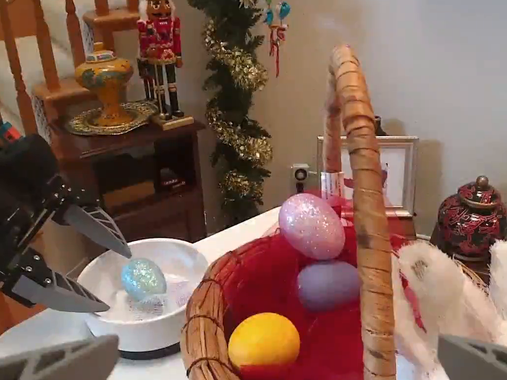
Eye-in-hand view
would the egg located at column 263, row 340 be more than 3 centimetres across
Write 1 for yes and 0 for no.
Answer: 1
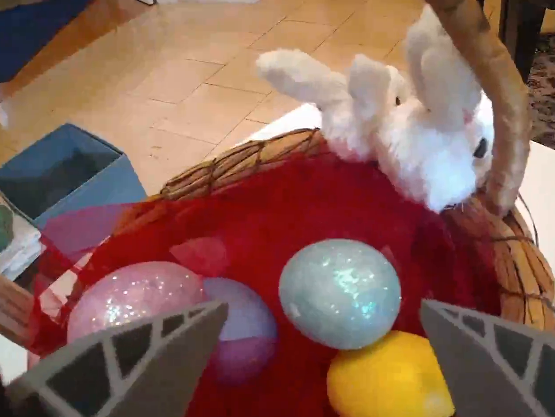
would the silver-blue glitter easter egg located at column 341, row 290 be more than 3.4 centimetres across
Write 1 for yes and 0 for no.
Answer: 1
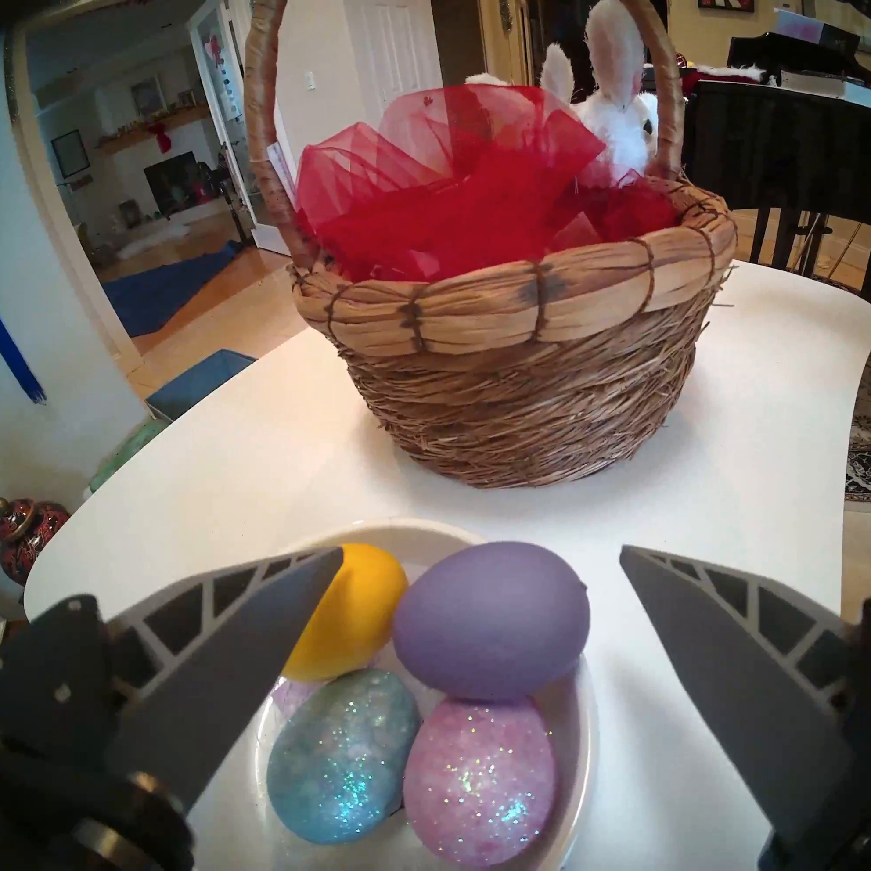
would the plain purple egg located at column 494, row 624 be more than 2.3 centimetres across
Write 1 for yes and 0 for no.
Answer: 1
